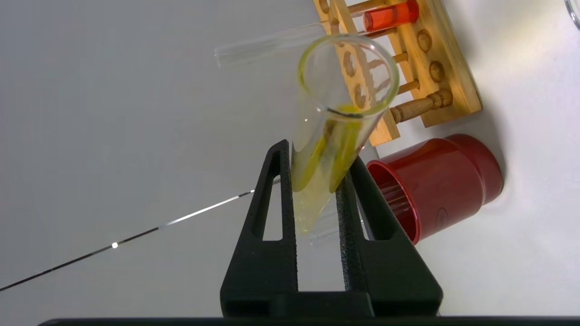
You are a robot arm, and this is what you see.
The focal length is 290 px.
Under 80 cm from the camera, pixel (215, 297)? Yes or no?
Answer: yes
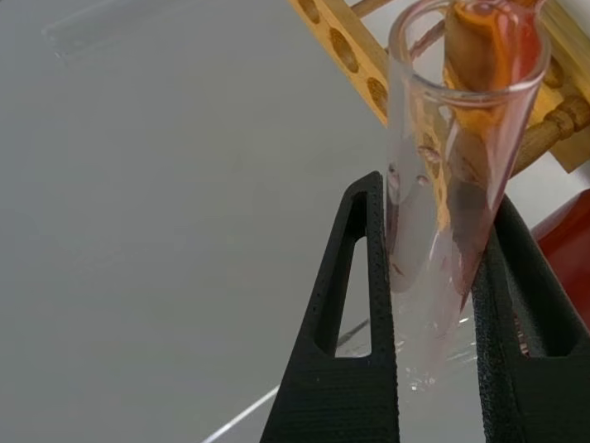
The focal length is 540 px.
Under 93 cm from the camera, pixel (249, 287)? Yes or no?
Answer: yes
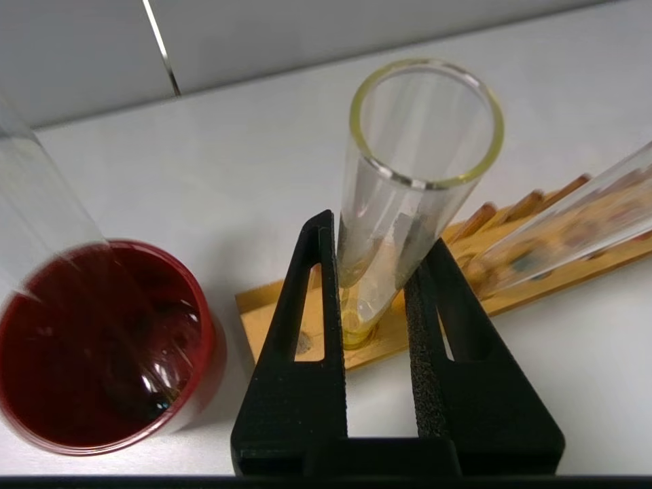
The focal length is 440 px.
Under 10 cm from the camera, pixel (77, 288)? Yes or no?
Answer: no
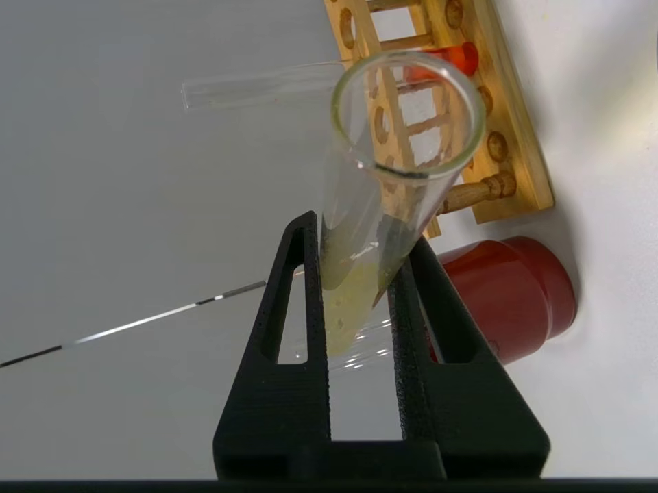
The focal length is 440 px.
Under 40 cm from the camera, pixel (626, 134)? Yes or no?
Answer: yes
